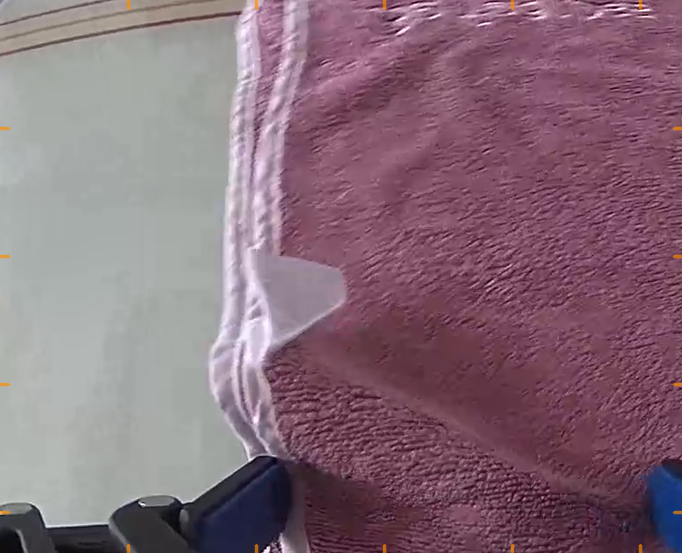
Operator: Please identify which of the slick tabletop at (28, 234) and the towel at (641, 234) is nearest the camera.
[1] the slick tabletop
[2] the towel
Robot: 2
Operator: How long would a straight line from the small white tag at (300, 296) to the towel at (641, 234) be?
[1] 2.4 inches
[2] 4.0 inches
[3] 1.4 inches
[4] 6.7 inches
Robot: 2
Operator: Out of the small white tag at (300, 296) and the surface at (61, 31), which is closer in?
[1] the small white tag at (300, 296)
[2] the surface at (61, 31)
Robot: 1
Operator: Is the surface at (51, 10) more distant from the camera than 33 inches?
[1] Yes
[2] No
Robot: 2
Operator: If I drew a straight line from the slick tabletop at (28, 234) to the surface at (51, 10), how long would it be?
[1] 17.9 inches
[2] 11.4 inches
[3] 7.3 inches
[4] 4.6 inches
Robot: 3
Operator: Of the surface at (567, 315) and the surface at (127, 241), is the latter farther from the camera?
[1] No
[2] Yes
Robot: 2
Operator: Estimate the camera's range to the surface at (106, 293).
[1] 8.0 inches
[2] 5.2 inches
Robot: 1
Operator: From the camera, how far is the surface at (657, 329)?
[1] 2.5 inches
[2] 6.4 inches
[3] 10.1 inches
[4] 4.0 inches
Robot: 2
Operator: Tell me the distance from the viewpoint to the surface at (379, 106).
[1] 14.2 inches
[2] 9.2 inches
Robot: 2
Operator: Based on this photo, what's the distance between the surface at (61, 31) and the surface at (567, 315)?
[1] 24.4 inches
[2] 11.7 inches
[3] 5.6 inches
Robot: 2
